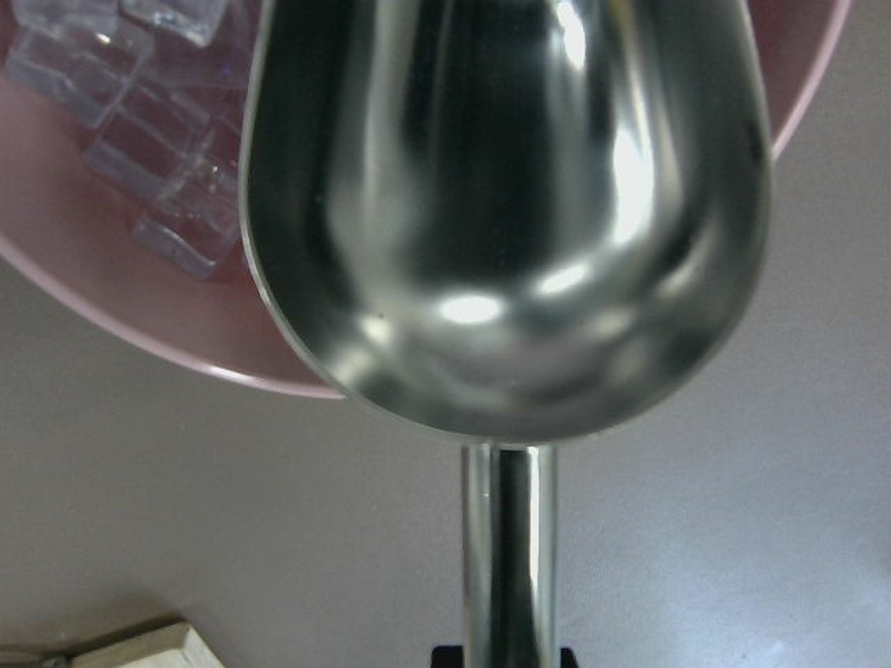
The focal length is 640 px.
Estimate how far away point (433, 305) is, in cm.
12.2
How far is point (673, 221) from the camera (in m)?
0.126
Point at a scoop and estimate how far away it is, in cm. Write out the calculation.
Location: (506, 201)
Endpoints: (286, 334), (726, 334)
Apparent size = 726 − 286 = 440 px
True size ≈ 8.8 cm
Distance = focal length × true size ÷ apparent size = 640 × 8.8 ÷ 440 = 12.8 cm
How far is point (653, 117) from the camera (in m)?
0.121
